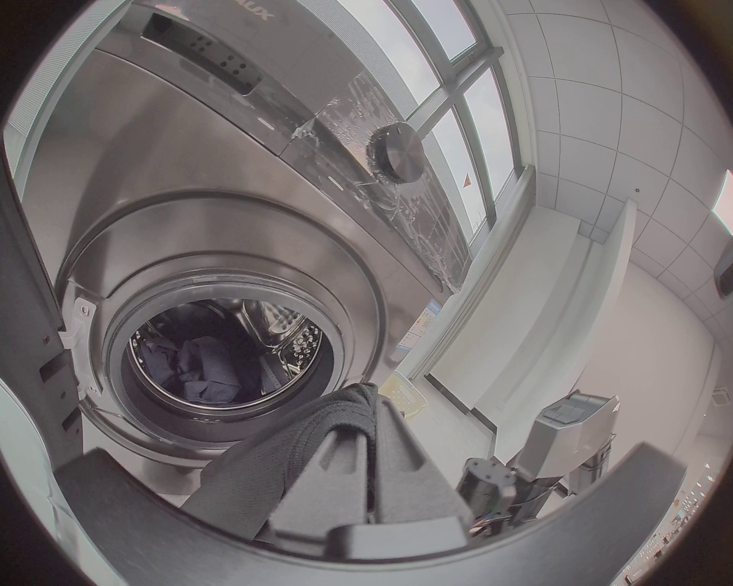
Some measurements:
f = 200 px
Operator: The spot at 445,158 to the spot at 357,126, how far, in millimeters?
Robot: ~1432 millimeters.
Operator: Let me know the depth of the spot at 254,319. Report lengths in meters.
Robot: ~0.476 meters.
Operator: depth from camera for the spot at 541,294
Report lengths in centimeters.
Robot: ~184.6 centimeters.
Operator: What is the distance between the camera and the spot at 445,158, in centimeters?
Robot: ~117.2 centimeters.
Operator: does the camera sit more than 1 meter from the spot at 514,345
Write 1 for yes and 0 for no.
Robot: 1
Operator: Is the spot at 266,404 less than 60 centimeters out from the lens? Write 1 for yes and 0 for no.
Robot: 1
